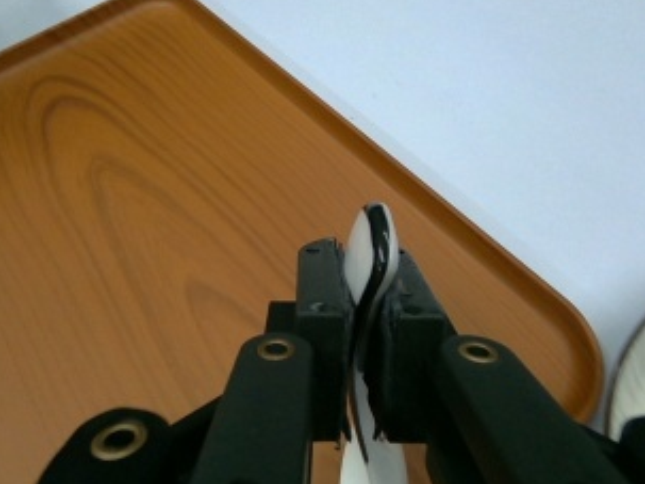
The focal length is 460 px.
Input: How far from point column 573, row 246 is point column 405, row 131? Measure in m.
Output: About 0.106 m, straight-line.
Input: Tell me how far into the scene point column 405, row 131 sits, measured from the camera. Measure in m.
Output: I'd say 0.265 m.
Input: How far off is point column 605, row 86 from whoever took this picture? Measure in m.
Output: Point column 605, row 86 sits about 0.276 m away.
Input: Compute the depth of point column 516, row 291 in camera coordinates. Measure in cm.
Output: The camera is 20.6 cm from point column 516, row 291.
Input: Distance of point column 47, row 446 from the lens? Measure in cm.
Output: 18.4 cm or so.
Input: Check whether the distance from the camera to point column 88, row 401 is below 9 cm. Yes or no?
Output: No.
